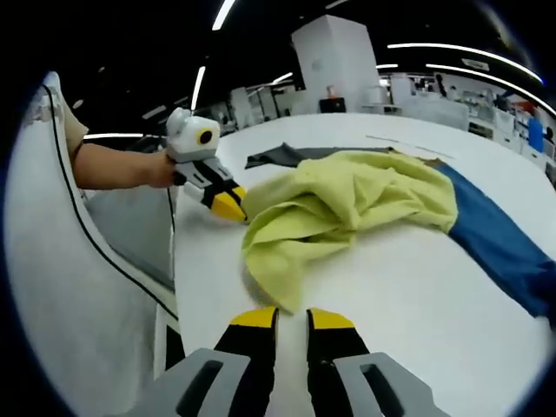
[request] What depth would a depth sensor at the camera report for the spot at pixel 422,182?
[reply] 0.217 m
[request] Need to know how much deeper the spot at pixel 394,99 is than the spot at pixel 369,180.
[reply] 1.510 m
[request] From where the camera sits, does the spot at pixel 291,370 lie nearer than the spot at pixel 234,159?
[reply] Yes
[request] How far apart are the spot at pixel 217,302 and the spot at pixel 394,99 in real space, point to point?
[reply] 2.754 m
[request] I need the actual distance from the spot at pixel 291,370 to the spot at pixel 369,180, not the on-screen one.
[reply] 0.217 m
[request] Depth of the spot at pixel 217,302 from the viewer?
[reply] 0.144 m
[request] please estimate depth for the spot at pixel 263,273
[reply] 0.142 m
